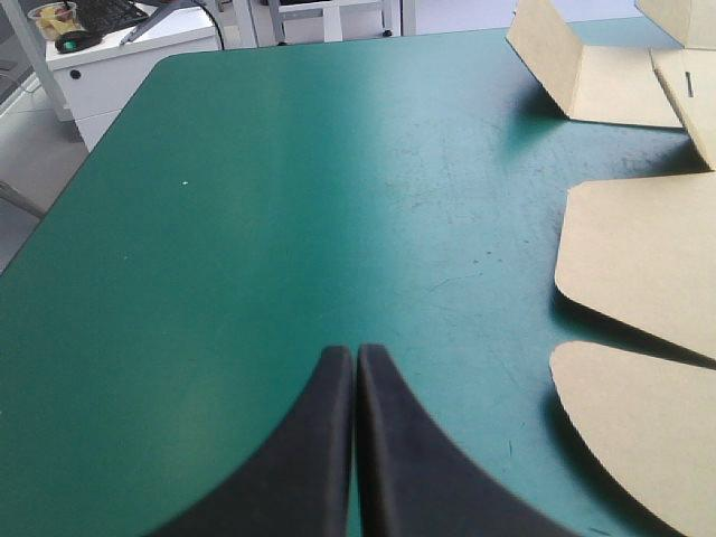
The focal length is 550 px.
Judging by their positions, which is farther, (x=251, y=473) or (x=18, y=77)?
(x=18, y=77)

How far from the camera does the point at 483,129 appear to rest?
512mm

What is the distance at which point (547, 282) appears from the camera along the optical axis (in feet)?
1.183

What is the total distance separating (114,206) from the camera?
470 mm

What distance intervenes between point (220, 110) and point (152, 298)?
272 millimetres

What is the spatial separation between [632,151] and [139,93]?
1.690ft

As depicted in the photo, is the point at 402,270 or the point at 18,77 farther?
the point at 18,77

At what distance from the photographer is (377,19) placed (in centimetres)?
234.9

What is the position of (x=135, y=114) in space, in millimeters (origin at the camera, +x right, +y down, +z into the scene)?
(-233, -135, 597)

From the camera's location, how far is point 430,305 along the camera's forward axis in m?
0.353

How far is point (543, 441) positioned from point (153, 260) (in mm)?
291

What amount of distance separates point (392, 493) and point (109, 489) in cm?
26.8

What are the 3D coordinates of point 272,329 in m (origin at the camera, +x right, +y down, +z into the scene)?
(-0.052, 0.057, 0.352)

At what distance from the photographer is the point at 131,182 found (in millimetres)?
496

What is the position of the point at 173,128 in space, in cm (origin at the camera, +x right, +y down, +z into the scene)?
(-18.3, -11.5, 56.6)

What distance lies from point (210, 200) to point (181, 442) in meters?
0.220

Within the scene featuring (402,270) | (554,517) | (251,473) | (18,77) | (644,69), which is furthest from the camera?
(18,77)

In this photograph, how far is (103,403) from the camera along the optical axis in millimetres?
321

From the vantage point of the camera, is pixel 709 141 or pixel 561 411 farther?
pixel 709 141

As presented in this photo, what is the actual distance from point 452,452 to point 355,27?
2.401 m

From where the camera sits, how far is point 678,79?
1.800 feet

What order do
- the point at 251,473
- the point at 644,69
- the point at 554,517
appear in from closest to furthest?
the point at 251,473 → the point at 554,517 → the point at 644,69

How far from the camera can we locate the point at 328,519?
60 mm
